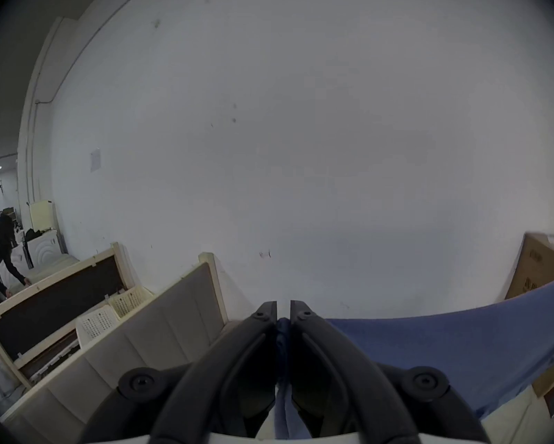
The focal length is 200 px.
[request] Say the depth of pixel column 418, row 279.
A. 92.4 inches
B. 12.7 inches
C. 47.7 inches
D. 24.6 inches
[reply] D.
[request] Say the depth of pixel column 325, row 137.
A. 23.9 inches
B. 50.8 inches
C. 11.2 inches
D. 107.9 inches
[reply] A.
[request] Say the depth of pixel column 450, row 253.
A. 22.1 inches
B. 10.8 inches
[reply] A.
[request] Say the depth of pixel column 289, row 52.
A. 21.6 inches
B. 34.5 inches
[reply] A.
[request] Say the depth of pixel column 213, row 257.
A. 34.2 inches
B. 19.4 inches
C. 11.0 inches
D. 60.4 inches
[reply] A.
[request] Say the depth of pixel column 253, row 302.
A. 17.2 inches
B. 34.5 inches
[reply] B.
